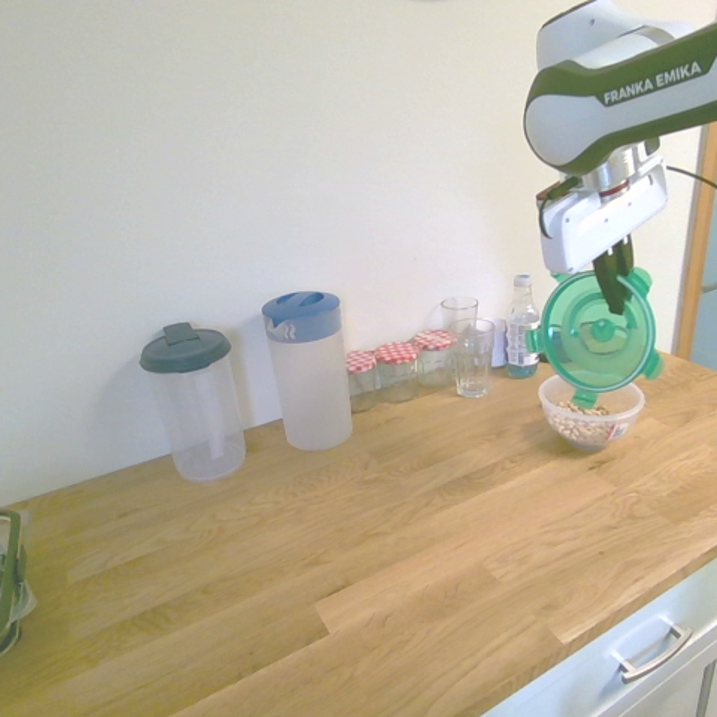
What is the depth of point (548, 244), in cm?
67.2
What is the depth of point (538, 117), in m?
0.529
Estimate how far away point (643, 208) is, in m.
0.714
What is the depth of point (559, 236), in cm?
65.5
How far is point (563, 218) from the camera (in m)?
0.649
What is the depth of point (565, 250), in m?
0.662
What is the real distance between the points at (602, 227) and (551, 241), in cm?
6.9
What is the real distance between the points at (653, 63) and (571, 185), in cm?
23.0
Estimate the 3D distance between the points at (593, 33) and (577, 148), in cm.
14.3
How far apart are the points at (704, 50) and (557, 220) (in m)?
0.259
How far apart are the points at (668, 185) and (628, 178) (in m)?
0.091
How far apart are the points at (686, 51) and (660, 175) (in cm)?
33.0
